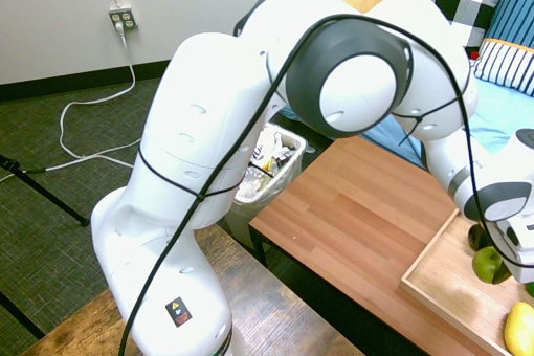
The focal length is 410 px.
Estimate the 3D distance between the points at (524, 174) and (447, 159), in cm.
11.4
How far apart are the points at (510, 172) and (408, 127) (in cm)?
22.7
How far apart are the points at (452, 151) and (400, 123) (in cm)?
21.5
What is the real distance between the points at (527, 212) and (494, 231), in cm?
11.2
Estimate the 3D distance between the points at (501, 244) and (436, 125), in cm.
40.8
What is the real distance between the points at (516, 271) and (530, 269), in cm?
3.1
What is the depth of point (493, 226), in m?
0.79
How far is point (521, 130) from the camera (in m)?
0.65
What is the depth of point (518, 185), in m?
0.62
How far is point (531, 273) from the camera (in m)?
0.70
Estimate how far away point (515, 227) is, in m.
0.69
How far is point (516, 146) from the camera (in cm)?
63.4
